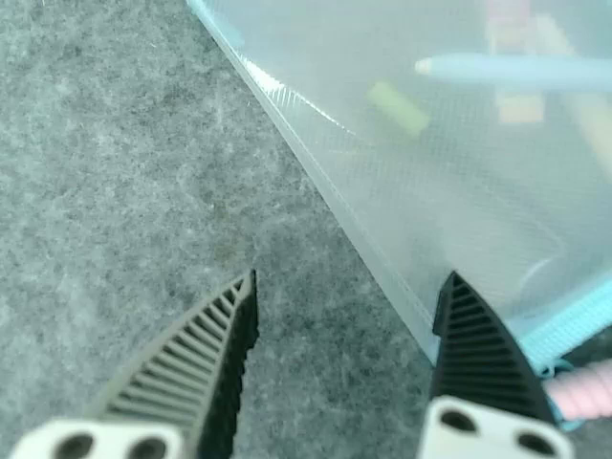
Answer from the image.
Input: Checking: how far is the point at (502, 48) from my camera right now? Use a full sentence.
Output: From the viewpoint of this photo, the point at (502, 48) is 6.7 in away.
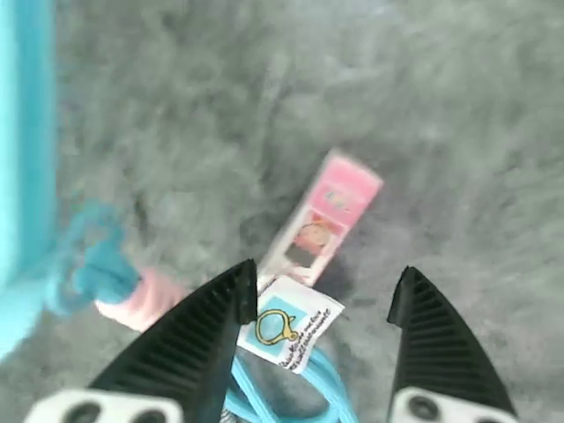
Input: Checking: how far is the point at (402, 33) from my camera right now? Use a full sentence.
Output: From the viewpoint of this photo, the point at (402, 33) is 4.8 in away.
